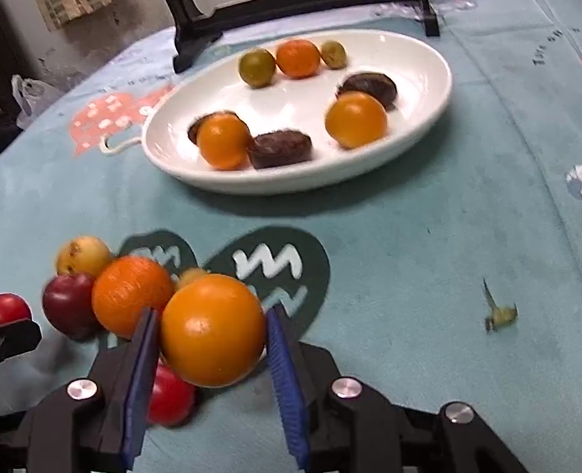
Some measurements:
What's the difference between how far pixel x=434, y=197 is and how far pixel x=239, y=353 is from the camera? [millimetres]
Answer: 105 mm
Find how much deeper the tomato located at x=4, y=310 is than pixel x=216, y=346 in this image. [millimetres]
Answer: 49 mm
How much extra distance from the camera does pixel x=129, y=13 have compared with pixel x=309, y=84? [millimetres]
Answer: 747 mm
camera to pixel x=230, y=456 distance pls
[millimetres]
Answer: 141 mm
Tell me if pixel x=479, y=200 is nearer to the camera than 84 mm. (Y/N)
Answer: N
